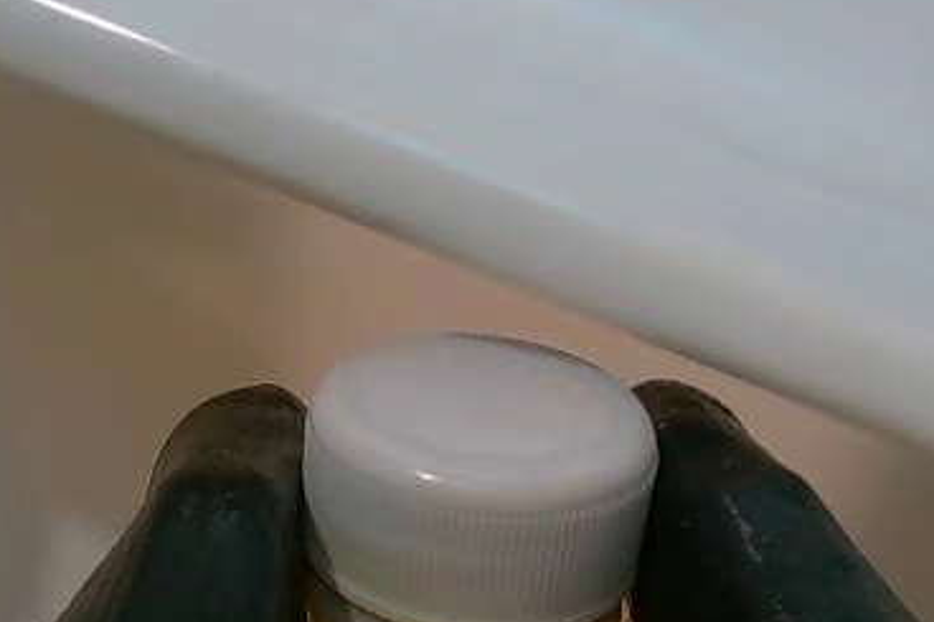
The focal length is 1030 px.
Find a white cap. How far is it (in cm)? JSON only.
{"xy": [480, 470], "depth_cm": 7.2}
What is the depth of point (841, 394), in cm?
7.4
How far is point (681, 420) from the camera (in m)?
0.082
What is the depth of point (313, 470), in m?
0.076
